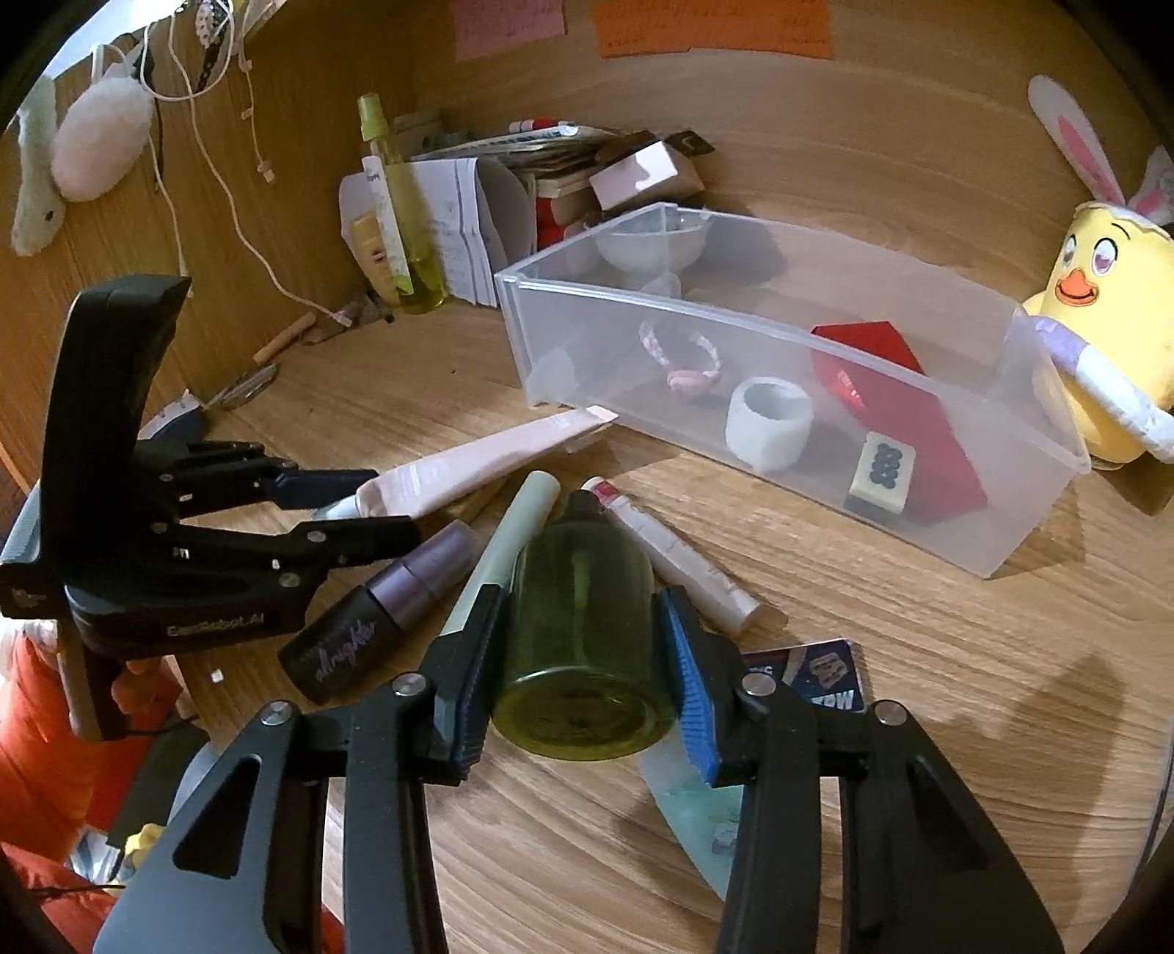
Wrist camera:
<question>Someone ordered these by distance from the lens, farthest first: the tube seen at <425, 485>, then the dark green bottle seen at <585, 693>. Is that wrong or correct?</question>
<answer>correct</answer>
<question>If a depth map placed the tube at the distance where the dark green bottle seen at <585, 693> really is, would the mapped distance for the tube be too low or too high?</question>
<answer>too low</answer>
<question>After rotating the image 180 degrees, would the tube be shown higher than the dark green bottle seen at <585, 693>?</question>
<answer>no</answer>
